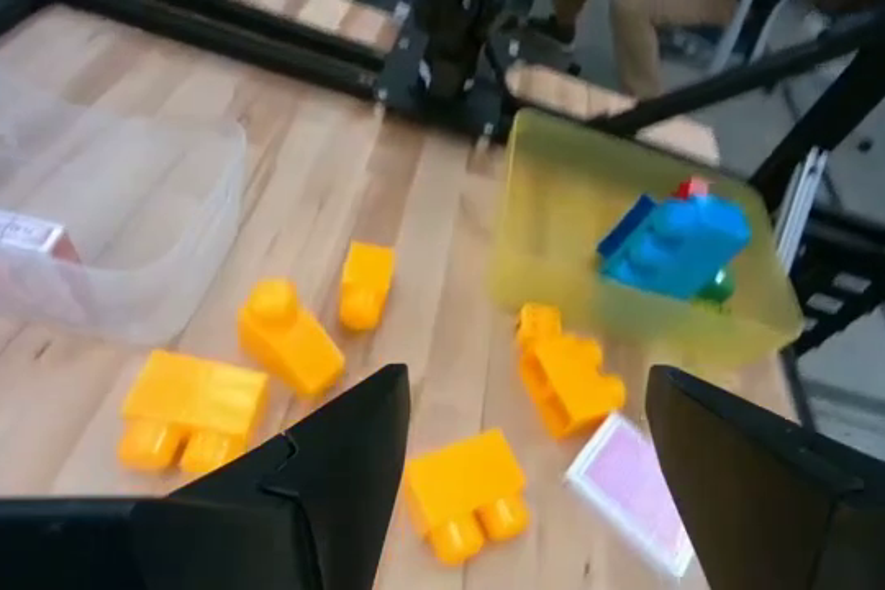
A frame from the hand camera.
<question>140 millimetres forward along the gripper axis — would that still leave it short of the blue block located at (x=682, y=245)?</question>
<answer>yes</answer>
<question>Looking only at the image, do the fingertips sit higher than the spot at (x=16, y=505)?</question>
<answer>yes</answer>
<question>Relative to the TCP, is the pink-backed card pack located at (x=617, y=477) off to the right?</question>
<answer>yes</answer>
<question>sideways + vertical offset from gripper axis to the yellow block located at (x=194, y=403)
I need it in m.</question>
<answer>left: 0.166 metres, down: 0.092 metres</answer>
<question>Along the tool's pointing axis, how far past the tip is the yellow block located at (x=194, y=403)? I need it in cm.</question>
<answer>14.7 centimetres</answer>
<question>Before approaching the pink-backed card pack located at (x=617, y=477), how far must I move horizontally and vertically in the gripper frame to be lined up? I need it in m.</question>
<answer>right: 0.074 metres, down: 0.170 metres</answer>
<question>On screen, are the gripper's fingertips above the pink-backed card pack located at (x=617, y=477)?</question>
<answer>yes</answer>
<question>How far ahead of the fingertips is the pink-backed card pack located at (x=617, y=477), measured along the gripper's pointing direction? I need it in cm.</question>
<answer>18.7 centimetres</answer>
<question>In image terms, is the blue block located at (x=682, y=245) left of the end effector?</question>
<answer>no</answer>
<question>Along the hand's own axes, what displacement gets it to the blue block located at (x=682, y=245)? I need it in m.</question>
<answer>right: 0.123 metres, down: 0.033 metres, forward: 0.259 metres</answer>
